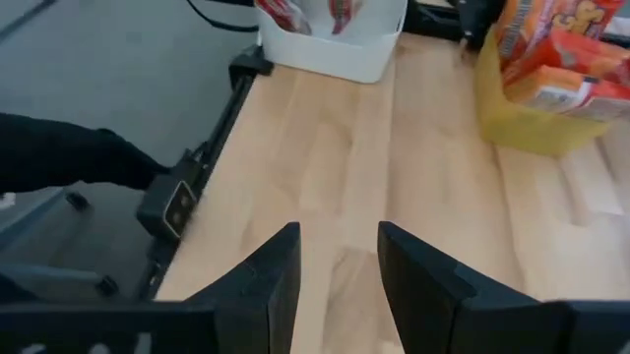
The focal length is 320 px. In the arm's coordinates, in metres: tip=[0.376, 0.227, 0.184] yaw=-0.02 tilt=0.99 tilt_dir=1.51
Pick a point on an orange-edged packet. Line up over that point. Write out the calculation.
Orange-edged packet: at (567, 50)
Going straight down, the gripper lands at: (312, 338)
Offset right in the image ≈ 0.256 m
Offset up in the image ≈ 0.248 m
Image right, in the arm's axes = (cos(yaw), sin(yaw)) = (cos(-0.02), sin(-0.02)) = (1.000, -0.020)
Image up, in the arm's axes = (-sin(yaw), cos(yaw)) = (0.020, 1.000)
Move = offset right * image right + offset up * image up = 0.256 * (1.000, -0.020) + 0.248 * (0.020, 1.000) = (0.261, 0.243) m
Target = tip + move = (0.376, 0.227) + (0.261, 0.243) = (0.637, 0.470) m
Length of the move = sqrt(0.261^2 + 0.243^2) = 0.357 m
Lined up to begin with (within 0.02 m)? 0.357 >= 0.02, so no
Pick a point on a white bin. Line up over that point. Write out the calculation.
White bin: at (348, 55)
Going straight down, the gripper lands at: (312, 338)
Offset right in the image ≈ 0.048 m
Offset up in the image ≈ 0.345 m
Image right, in the arm's axes = (cos(yaw), sin(yaw)) = (cos(-0.02), sin(-0.02)) = (1.000, -0.020)
Image up, in the arm's axes = (-sin(yaw), cos(yaw)) = (0.020, 1.000)
Move = offset right * image right + offset up * image up = 0.048 * (1.000, -0.020) + 0.345 * (0.020, 1.000) = (0.055, 0.344) m
Target = tip + move = (0.376, 0.227) + (0.055, 0.344) = (0.431, 0.571) m
Length of the move = sqrt(0.055^2 + 0.344^2) = 0.348 m
Lined up to begin with (within 0.02 m)? 0.348 >= 0.02, so no
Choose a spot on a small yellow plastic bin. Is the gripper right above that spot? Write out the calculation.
Small yellow plastic bin: at (538, 132)
Going straight down, the gripper lands at: (312, 338)
Offset right in the image ≈ 0.265 m
Offset up in the image ≈ 0.214 m
Image right, in the arm's axes = (cos(yaw), sin(yaw)) = (cos(-0.02), sin(-0.02)) = (1.000, -0.020)
Image up, in the arm's axes = (-sin(yaw), cos(yaw)) = (0.020, 1.000)
Move = offset right * image right + offset up * image up = 0.265 * (1.000, -0.020) + 0.214 * (0.020, 1.000) = (0.269, 0.209) m
Target = tip + move = (0.376, 0.227) + (0.269, 0.209) = (0.645, 0.436) m
Length of the move = sqrt(0.269^2 + 0.209^2) = 0.341 m
Lined up (within 0.02 m)? 0.341 >= 0.02, so no
